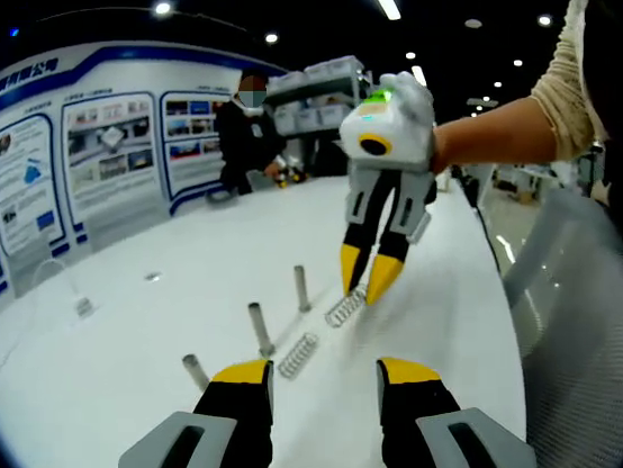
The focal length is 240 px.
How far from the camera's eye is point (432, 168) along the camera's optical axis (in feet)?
0.647

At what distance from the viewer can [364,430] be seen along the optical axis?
0.409 feet

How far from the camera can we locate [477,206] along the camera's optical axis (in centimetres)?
98.4

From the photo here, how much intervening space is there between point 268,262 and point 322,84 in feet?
8.495

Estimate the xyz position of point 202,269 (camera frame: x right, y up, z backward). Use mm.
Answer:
(-209, -65, -422)

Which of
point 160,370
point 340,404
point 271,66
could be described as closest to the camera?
point 340,404

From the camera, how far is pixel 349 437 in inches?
4.78

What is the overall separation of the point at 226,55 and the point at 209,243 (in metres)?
2.850

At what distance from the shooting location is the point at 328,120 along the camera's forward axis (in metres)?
2.380

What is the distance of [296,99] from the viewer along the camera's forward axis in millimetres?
2888

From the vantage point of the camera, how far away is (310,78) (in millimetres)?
2276

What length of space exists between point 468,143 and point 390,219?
5.69 inches

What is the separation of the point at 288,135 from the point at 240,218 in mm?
2224

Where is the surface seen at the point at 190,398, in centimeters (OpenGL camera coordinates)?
(-11.1, -14.5, -15.6)

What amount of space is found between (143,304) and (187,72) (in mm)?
2596

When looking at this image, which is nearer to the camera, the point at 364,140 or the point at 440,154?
the point at 364,140

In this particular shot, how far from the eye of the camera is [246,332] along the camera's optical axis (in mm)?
246

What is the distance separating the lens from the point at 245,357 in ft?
0.686

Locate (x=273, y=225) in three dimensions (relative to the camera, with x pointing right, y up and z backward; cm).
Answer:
(-10.4, 2.4, -65.4)

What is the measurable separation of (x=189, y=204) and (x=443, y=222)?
7.540ft

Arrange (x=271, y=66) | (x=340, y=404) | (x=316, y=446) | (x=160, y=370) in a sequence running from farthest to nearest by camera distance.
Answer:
(x=271, y=66)
(x=160, y=370)
(x=340, y=404)
(x=316, y=446)

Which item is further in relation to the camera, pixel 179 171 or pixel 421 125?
pixel 179 171
